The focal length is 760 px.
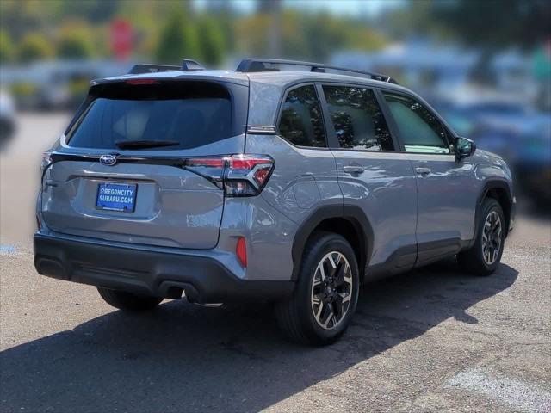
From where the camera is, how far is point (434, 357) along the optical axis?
16.7 ft

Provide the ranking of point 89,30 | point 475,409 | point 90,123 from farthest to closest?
1. point 89,30
2. point 90,123
3. point 475,409

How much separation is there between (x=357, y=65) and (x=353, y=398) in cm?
3673

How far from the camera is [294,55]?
54.4m

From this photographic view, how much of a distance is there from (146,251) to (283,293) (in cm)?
89

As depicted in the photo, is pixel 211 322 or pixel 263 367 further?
pixel 211 322

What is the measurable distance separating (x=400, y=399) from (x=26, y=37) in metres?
52.7

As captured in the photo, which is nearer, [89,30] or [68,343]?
[68,343]

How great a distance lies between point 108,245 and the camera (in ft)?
15.6

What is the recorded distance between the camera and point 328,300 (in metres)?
5.20

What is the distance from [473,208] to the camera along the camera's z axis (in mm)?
6863

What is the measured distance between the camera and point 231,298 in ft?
15.1

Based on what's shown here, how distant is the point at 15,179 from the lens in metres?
14.9

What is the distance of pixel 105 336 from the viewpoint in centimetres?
549

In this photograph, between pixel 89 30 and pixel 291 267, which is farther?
pixel 89 30

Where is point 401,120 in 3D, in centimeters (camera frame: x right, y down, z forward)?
(103, -70, 622)

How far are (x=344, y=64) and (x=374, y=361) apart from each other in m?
37.7

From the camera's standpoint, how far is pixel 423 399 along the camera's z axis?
14.5ft

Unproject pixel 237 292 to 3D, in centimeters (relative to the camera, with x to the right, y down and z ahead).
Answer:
(-23, 51, 457)

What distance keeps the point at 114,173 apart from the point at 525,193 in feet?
28.2

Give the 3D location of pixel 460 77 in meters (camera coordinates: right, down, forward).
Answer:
(9.29, -6.52, 38.41)

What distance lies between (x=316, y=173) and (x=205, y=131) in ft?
2.63

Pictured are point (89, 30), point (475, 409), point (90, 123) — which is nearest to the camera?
point (475, 409)
